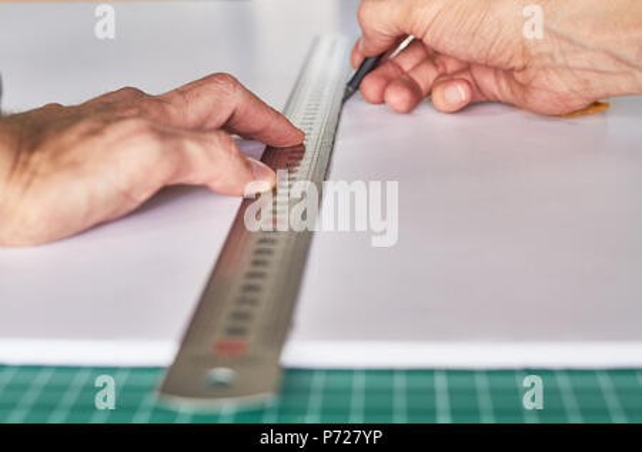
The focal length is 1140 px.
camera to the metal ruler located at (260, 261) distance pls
About 52.7 cm
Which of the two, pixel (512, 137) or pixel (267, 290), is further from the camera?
Pixel (512, 137)
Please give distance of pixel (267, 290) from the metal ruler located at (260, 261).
About 2.6 cm
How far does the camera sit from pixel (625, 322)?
About 48.3 cm
